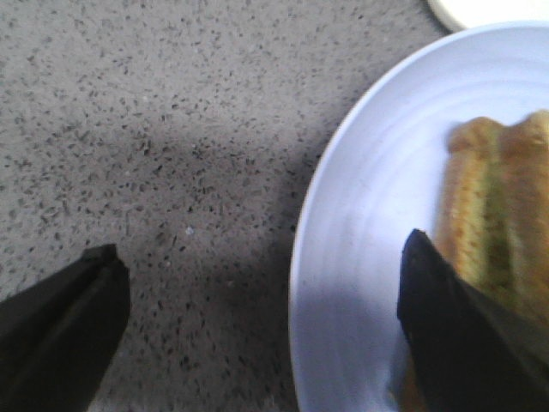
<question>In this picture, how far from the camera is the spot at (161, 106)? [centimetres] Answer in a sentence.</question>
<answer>From the viewpoint of this photo, the spot at (161, 106) is 16.9 cm away.</answer>
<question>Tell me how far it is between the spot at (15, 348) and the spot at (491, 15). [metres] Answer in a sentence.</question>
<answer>The segment joining the spot at (15, 348) and the spot at (491, 15) has a length of 0.222 m.</answer>
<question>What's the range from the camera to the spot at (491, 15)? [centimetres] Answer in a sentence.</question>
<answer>The spot at (491, 15) is at a depth of 19.9 cm.</answer>
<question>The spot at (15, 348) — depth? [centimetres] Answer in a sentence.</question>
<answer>From the lens, the spot at (15, 348) is about 6.4 cm away.</answer>
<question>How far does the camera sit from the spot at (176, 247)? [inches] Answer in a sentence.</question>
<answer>The spot at (176, 247) has a depth from the camera of 6.2 in.</answer>
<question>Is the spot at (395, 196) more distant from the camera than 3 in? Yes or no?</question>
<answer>Yes</answer>
